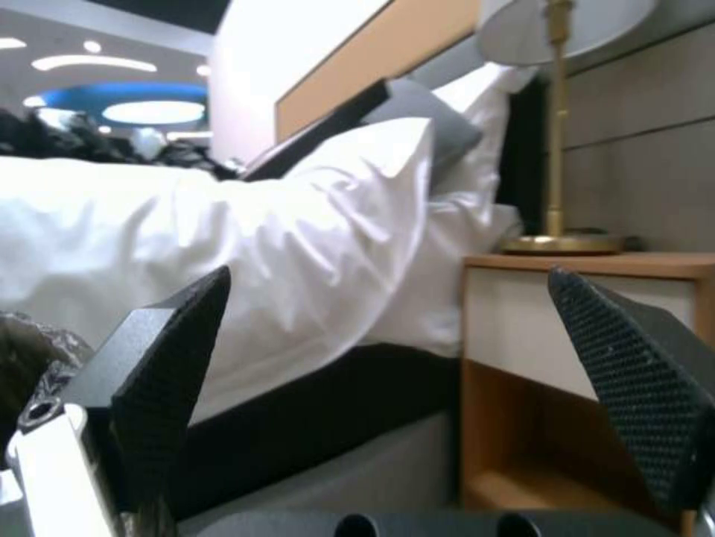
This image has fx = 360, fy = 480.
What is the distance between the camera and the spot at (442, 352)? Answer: approx. 78.5 cm
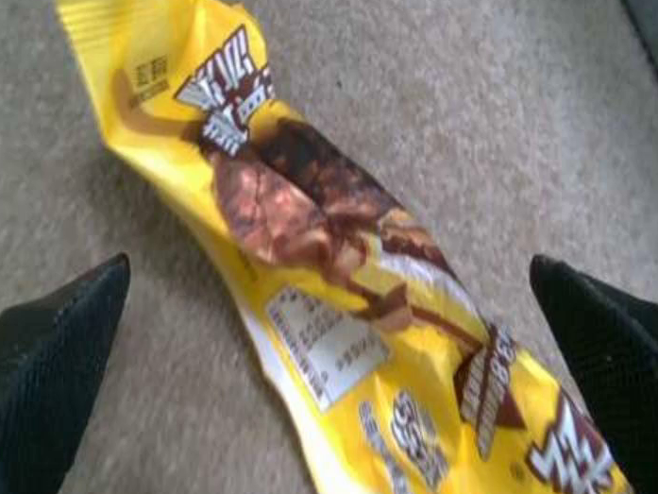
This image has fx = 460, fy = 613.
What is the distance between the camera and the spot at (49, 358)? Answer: approx. 7.8 cm
